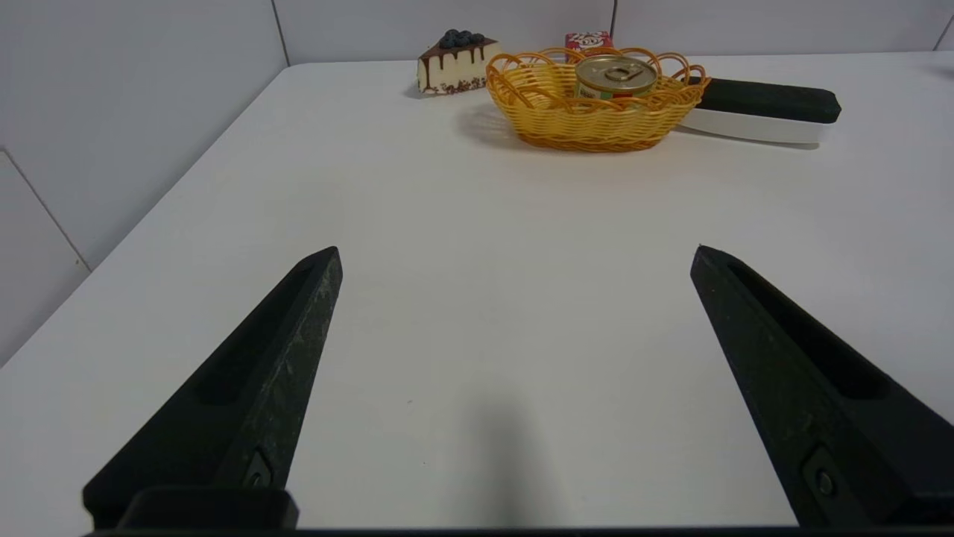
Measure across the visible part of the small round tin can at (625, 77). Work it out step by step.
True size ≈ 6.3 cm
Edges: (577, 77), (656, 77)
Apparent size = 656 − 577 = 79 px
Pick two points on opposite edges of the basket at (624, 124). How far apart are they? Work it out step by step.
True size ≈ 16.4 cm
Edges: (493, 99), (700, 99)
Apparent size = 700 − 493 = 207 px
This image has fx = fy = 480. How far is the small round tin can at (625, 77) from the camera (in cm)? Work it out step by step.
Depth = focal length × true size / apparent size = 480 × 6.3 / 79 = 38.3 cm
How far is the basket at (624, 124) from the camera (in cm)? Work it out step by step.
Depth = focal length × true size / apparent size = 480 × 16.4 / 207 = 38.0 cm
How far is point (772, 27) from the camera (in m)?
0.576
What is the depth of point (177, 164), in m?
0.406
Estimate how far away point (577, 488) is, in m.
0.197
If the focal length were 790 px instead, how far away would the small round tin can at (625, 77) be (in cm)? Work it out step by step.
Depth = focal length × true size / apparent size = 790 × 6.3 / 79 = 63.0 cm
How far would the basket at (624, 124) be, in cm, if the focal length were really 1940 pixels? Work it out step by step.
Depth = focal length × true size / apparent size = 1940 × 16.4 / 207 = 153.7 cm
